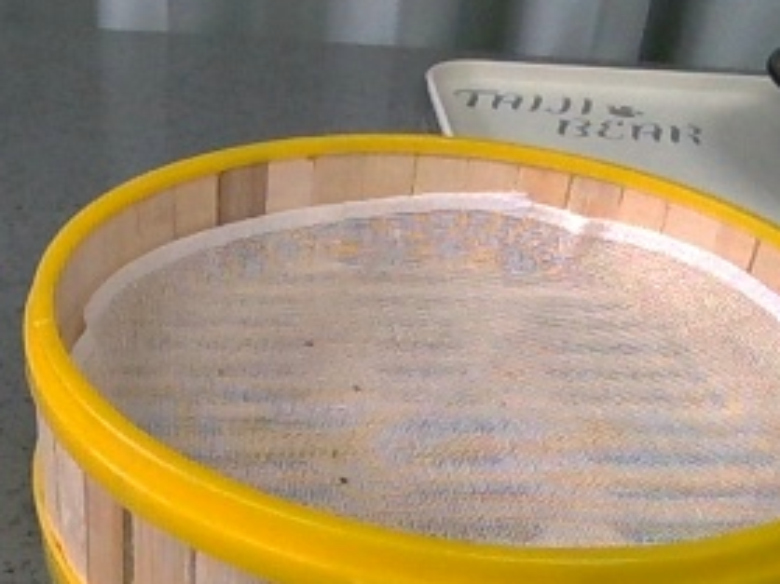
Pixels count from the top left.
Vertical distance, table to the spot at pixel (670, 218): 0.059 m
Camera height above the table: 0.195 m
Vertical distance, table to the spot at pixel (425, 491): 0.028 m
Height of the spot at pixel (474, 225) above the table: 0.043 m
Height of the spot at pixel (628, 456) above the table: 0.029 m
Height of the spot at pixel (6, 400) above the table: 0.000 m
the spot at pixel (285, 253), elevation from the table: 0.036 m
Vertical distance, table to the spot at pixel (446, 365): 0.028 m
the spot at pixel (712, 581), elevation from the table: 0.063 m
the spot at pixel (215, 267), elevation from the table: 0.038 m
